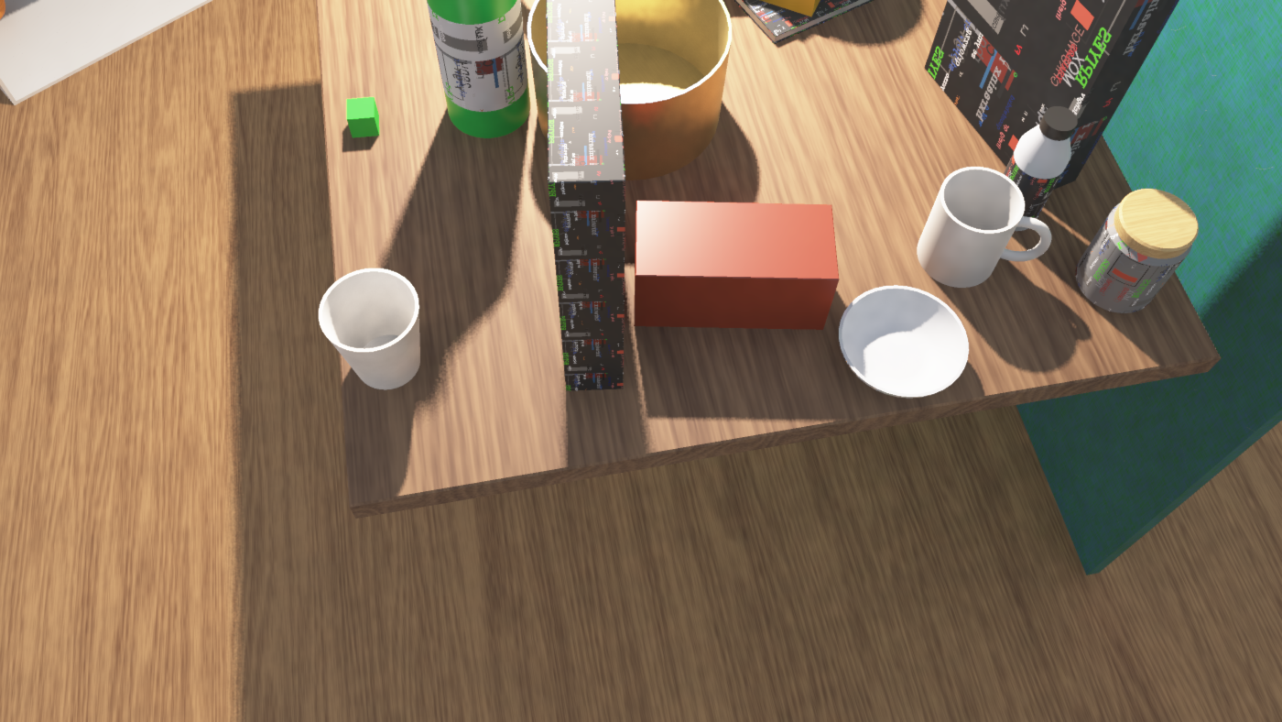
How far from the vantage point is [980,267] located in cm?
101.5

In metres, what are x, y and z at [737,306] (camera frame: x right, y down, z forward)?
(0.088, -0.050, 0.982)

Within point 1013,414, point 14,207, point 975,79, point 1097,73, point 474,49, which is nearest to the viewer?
point 1097,73

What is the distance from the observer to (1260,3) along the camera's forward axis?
107.7 cm

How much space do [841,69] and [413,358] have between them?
57.8cm

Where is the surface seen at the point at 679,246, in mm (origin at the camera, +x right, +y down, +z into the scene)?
(35, -102, 957)

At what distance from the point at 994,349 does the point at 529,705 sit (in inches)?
33.48

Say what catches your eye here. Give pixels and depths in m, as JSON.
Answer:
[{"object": "block", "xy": [363, 117], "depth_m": 1.100}, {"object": "bottle", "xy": [1042, 158], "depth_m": 0.992}]

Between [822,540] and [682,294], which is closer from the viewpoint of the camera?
[682,294]

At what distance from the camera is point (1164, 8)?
0.906 metres

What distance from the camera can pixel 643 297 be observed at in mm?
971

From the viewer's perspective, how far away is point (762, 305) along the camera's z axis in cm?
98.1

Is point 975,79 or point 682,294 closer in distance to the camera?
point 682,294

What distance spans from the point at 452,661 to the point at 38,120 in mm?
1321

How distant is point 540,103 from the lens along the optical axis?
1083mm

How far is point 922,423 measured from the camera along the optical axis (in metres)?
1.734

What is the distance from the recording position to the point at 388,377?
950mm

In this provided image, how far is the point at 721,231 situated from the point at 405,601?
87.2 cm
